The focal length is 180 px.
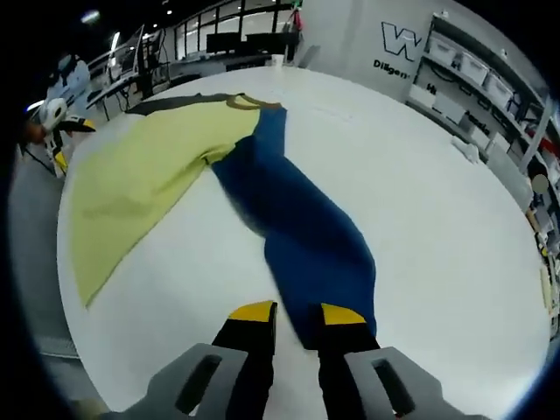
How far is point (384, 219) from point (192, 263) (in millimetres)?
195

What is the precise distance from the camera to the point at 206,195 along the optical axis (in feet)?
0.590

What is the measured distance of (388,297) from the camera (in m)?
0.134

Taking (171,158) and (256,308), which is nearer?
(256,308)

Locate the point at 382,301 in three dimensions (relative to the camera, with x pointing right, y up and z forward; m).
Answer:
(0.078, -0.070, 0.132)

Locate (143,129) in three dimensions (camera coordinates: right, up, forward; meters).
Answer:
(-0.312, 0.188, 0.265)

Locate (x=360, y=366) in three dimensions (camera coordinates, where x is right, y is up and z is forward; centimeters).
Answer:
(2.5, -5.2, 4.6)

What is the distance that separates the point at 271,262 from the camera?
14.3cm

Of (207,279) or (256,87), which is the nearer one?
(207,279)

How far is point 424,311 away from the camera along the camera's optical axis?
0.409 ft

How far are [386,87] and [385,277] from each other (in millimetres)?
2595

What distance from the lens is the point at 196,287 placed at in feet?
0.408

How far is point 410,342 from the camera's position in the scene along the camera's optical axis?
4.25 inches

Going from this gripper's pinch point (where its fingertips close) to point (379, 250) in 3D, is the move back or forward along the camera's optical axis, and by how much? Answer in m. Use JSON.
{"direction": "forward", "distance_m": 0.034}

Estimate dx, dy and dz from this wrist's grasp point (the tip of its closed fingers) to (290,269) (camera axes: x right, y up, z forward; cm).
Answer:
(-1.1, 1.6, 1.2)

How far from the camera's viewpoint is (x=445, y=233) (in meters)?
0.186

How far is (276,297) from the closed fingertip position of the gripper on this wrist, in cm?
2.2

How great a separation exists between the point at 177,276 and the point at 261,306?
0.271ft

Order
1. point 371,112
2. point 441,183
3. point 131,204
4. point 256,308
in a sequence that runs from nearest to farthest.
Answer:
1. point 256,308
2. point 131,204
3. point 441,183
4. point 371,112

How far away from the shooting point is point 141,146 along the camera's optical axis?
22.9 centimetres

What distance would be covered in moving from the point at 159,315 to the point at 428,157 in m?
0.510

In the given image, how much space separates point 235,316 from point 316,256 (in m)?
0.081

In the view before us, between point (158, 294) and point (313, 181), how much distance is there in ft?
0.637

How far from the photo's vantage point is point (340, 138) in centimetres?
28.2

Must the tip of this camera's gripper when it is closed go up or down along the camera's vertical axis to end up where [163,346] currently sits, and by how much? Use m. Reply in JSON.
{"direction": "down", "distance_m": 0.042}

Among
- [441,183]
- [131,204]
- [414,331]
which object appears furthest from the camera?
[441,183]

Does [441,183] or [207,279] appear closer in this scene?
[207,279]
